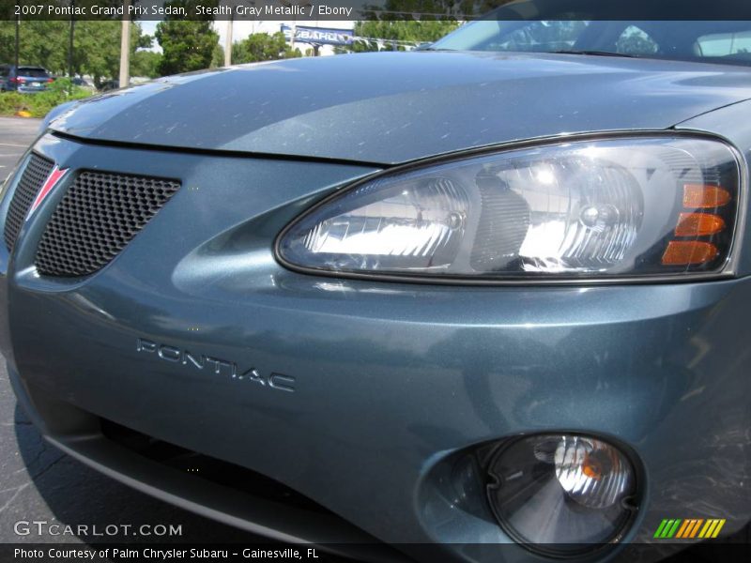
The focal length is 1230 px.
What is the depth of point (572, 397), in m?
1.28
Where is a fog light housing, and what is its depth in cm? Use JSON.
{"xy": [562, 493], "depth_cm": 135.9}
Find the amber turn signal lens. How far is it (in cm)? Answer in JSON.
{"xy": [689, 252], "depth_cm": 133.0}
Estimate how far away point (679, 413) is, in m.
1.29
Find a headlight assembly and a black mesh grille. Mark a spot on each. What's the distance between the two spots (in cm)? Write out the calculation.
Headlight assembly: pixel (532, 215), depth ≈ 137.0 cm
Black mesh grille: pixel (98, 220), depth ≈ 153.0 cm
Difference across the image ≈ 52.2 cm
Depth difference = 153.0 - 137.0 = 16.0 cm
Straight-line distance = √(difference across the image² + depth difference²) = √(52.2² + 16.0²) = 54.6 cm
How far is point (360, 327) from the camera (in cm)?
132.4
